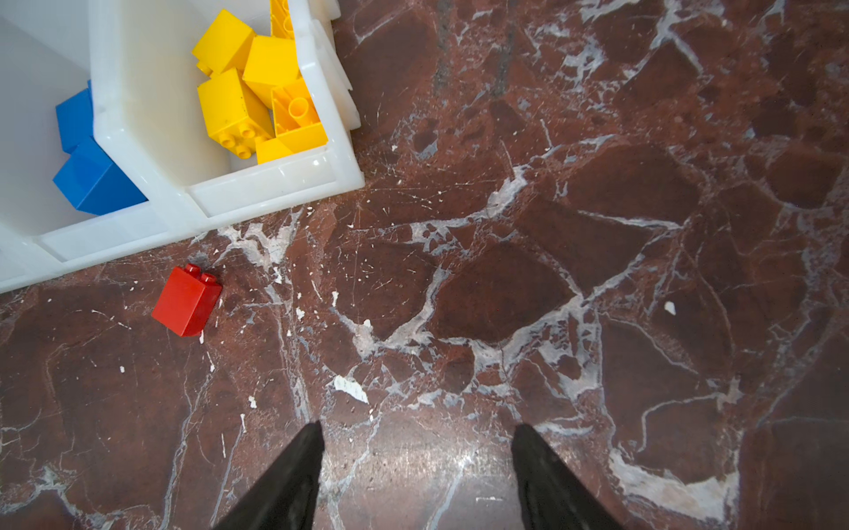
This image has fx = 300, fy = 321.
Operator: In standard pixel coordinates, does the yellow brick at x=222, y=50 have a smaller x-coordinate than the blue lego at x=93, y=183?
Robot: no
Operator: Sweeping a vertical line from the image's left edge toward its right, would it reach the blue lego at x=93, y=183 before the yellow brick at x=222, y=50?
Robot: yes
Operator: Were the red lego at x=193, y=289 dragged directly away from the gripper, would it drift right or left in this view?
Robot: left
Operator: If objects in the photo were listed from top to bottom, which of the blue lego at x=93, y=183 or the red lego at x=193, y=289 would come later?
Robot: the red lego
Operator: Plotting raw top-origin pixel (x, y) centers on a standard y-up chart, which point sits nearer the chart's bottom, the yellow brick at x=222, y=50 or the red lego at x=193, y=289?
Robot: the yellow brick
